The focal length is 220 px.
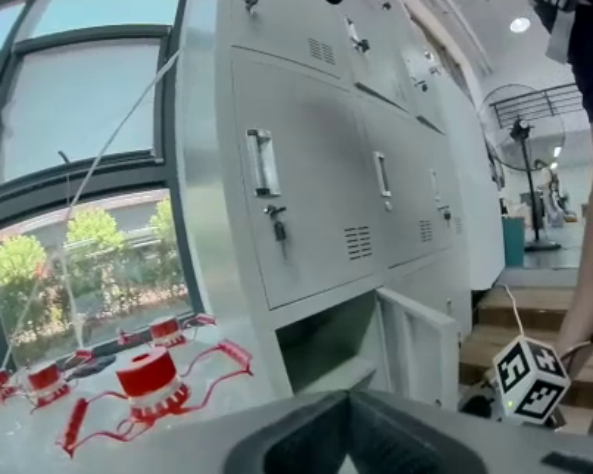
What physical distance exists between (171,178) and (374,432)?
1.033 meters

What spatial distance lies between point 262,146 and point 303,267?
0.202m

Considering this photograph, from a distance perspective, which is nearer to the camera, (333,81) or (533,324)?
(333,81)

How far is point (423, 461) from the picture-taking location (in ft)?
0.130

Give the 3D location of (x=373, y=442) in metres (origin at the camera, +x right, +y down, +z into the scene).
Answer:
(0.028, 0.083, 0.062)

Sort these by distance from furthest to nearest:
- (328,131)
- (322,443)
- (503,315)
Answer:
(503,315)
(328,131)
(322,443)

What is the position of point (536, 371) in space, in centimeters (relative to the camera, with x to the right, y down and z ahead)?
(26.2, 13.8, 12.5)

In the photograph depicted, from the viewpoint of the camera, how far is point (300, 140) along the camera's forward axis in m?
0.403

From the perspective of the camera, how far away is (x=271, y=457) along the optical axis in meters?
0.050

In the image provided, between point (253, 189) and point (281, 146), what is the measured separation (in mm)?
98

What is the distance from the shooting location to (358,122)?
20.49 inches

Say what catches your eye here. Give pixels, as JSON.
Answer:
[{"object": "open door", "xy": [418, 345]}]

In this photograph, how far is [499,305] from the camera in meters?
0.874

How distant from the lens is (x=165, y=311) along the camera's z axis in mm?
828

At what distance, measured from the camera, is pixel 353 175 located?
47.2cm

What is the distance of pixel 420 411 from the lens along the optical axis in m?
0.061

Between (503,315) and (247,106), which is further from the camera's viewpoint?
(503,315)

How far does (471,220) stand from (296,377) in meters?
1.061
